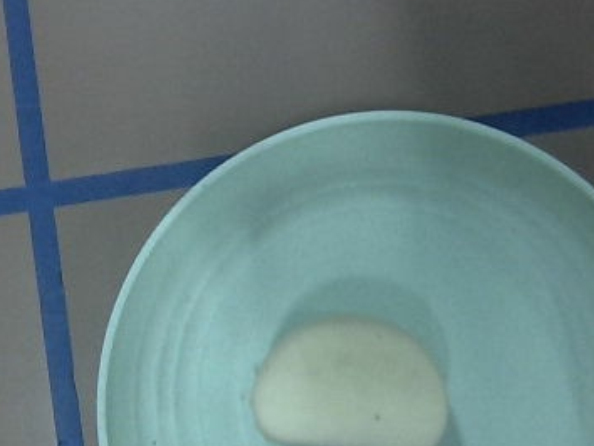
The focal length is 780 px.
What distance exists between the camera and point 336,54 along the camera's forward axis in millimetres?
292

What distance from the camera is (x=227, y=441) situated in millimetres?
282

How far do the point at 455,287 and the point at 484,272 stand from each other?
12 millimetres

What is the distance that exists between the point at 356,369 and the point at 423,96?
0.108 meters

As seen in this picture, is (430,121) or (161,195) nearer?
(430,121)

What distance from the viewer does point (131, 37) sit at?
0.966 ft

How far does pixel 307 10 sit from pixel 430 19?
0.150ft

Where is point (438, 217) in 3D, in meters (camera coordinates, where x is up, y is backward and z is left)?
(0.002, -0.284, -0.051)

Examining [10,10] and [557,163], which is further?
[10,10]

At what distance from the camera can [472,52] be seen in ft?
0.954

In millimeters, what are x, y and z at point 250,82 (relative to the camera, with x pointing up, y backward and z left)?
(53, -292, 17)

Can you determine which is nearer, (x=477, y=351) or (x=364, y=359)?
(x=364, y=359)

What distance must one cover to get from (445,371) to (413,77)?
10.9 centimetres

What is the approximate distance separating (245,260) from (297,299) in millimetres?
24

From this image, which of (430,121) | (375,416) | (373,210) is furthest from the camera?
(373,210)

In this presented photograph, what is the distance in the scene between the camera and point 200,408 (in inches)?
11.10

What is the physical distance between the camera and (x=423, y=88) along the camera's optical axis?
29.1 cm

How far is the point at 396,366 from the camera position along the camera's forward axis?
0.245 m

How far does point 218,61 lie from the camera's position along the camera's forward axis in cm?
29.3

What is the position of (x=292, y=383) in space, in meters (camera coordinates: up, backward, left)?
(-0.051, -0.244, 0.001)

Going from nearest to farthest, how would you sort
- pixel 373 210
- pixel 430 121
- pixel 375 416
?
pixel 375 416 → pixel 430 121 → pixel 373 210

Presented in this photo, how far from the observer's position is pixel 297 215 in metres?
0.283

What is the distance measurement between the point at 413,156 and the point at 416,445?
9.9 centimetres
